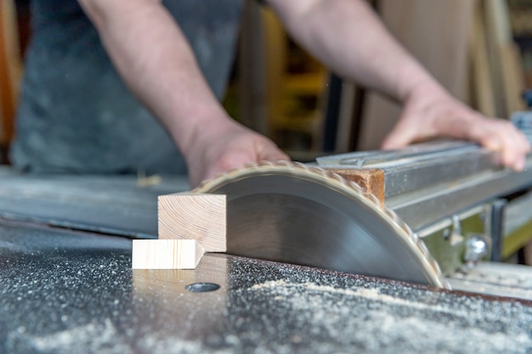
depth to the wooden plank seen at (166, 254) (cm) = 85.1
